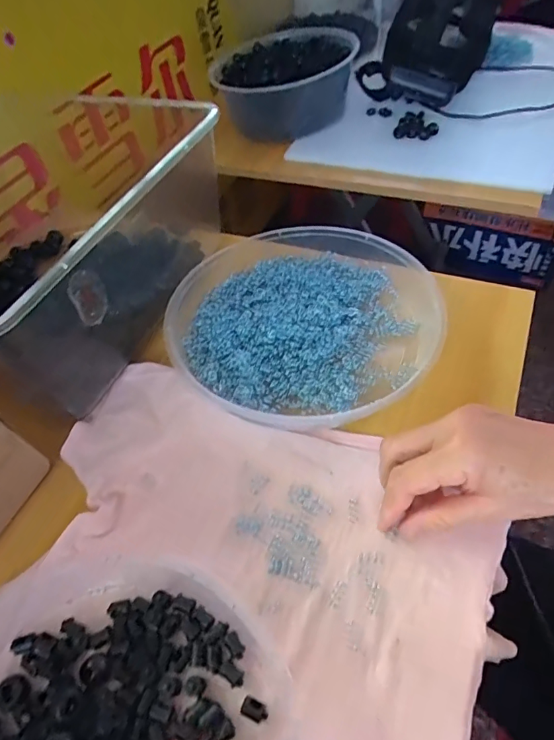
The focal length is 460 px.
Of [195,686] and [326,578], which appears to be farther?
[326,578]

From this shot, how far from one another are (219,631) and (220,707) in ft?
0.122

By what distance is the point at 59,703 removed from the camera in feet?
0.833

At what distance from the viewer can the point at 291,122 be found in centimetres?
73.4

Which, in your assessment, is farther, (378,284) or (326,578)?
(378,284)

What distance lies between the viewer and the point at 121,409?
39.5 cm

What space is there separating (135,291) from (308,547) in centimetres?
25.6

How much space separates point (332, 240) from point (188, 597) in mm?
346

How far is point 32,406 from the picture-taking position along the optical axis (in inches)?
14.05

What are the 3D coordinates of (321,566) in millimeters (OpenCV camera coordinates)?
(29, 128, 302)

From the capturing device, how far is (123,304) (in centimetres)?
40.3

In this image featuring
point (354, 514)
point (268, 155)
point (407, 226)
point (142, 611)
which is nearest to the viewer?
point (142, 611)

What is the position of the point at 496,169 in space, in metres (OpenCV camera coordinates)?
(0.396, -0.361, 0.835)

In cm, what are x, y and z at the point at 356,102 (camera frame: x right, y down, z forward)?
(12.5, -42.2, 73.1)

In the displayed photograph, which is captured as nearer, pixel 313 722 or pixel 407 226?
pixel 313 722

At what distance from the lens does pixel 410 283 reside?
17.30 inches

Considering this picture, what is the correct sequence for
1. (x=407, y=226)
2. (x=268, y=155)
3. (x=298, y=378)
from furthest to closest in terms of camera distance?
(x=407, y=226) → (x=268, y=155) → (x=298, y=378)

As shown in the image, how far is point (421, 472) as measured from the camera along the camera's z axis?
27.7 centimetres

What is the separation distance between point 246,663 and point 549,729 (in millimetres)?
264

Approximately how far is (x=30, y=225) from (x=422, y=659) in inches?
24.21

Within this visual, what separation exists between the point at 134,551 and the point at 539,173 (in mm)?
927

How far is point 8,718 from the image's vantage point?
0.266 m

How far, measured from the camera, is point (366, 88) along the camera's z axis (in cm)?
74.2
